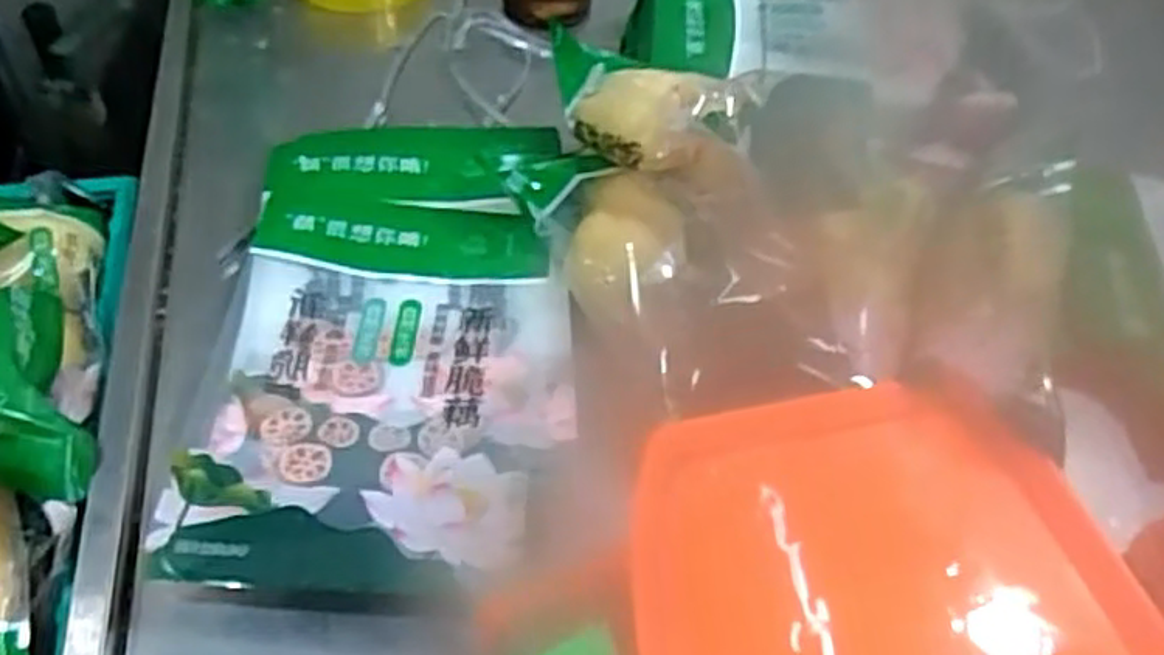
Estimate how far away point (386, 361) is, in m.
0.635
